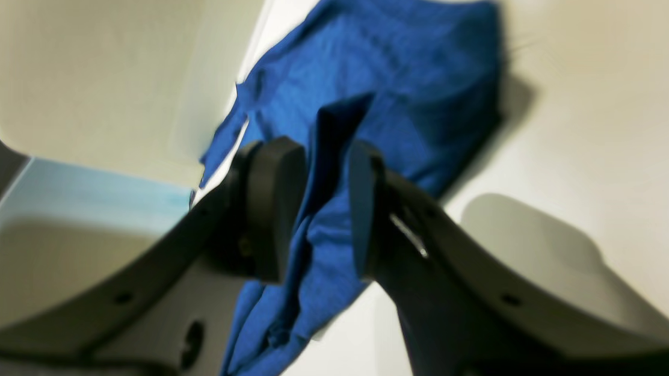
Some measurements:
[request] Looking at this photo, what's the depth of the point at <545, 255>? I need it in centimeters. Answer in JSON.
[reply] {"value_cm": 11.9}
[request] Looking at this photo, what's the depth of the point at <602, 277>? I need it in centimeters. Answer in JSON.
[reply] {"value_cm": 10.2}
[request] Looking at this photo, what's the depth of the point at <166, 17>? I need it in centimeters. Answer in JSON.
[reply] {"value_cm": 59.7}
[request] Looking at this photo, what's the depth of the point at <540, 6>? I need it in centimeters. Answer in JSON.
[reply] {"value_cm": 14.1}
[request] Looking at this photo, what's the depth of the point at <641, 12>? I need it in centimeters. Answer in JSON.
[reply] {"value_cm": 10.8}
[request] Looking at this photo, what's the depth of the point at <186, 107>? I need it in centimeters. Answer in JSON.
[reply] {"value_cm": 73.1}
